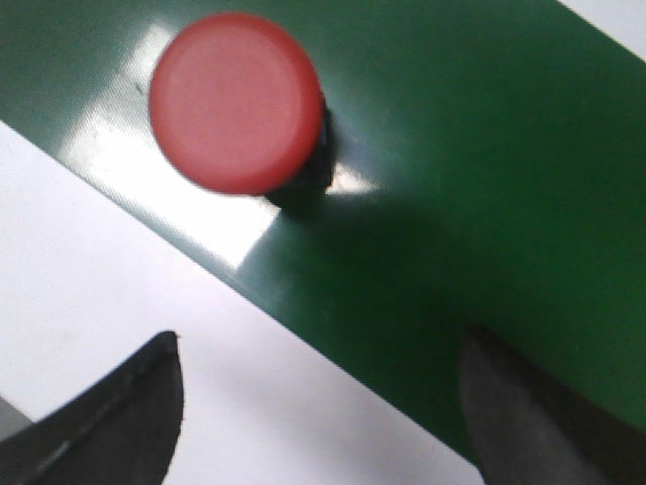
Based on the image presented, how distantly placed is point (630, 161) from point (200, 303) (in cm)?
20.0

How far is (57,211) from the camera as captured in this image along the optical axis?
0.261 metres

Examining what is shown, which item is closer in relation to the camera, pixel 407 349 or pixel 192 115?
pixel 192 115

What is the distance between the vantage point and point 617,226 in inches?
7.01

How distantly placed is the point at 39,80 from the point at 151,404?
0.151m

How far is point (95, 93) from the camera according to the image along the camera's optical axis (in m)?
0.189

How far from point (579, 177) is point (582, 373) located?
2.77 inches

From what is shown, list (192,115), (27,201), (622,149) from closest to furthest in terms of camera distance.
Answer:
1. (192,115)
2. (622,149)
3. (27,201)

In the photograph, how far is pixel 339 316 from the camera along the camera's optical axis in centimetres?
18.3

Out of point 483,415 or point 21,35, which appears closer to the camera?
point 483,415

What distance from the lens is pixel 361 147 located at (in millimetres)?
181

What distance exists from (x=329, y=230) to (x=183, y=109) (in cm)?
10.2

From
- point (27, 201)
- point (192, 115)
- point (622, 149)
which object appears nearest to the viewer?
point (192, 115)

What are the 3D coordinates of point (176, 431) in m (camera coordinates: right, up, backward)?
(-0.032, -0.044, -0.110)

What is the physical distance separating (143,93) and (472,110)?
12.1 cm

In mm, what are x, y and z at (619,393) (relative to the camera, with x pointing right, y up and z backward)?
(108, -59, -181)

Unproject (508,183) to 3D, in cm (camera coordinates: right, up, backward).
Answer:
(6.7, 1.7, -17.9)

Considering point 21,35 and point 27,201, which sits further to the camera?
point 27,201

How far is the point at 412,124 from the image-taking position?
0.179 metres

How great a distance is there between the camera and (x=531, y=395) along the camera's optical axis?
85 millimetres

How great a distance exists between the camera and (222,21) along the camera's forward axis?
0.280 feet

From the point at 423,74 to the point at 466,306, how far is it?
0.279 ft

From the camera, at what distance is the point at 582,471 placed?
0.068m
